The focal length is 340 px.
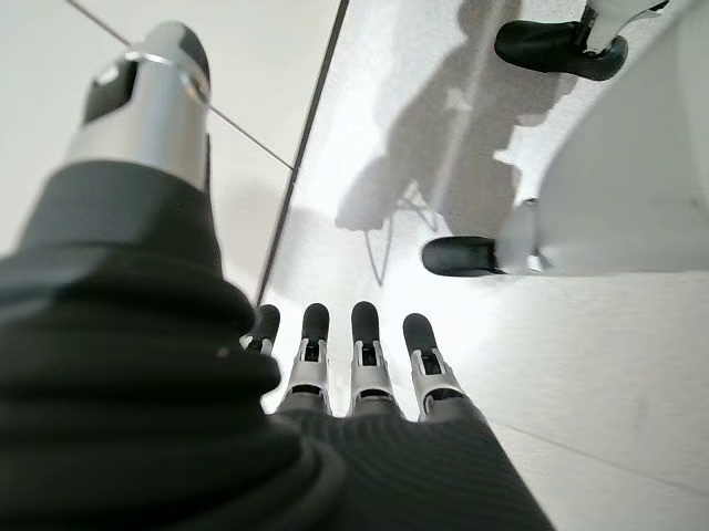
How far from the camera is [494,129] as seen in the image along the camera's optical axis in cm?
57.9

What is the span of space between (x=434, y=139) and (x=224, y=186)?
14.86 inches

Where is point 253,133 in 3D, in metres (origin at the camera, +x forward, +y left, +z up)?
(0.408, 0.090, 0.131)

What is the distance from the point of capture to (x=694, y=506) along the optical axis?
52.7 cm

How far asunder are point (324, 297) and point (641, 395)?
1.652 ft

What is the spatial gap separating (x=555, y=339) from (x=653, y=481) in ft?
0.816

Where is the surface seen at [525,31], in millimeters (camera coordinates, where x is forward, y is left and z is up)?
(550, -299, 329)

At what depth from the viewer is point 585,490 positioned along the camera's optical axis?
1.789 ft

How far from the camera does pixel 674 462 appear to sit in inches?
20.98

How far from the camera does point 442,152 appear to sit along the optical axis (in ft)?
1.937

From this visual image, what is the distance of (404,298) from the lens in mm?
593

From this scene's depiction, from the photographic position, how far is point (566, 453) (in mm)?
550

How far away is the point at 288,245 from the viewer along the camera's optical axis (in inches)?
24.54

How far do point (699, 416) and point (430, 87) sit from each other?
0.650 meters

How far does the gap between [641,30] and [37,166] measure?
776 millimetres

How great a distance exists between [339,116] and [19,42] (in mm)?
484

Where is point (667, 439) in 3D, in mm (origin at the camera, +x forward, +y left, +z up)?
(535, -504, -291)

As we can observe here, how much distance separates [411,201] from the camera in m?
0.596
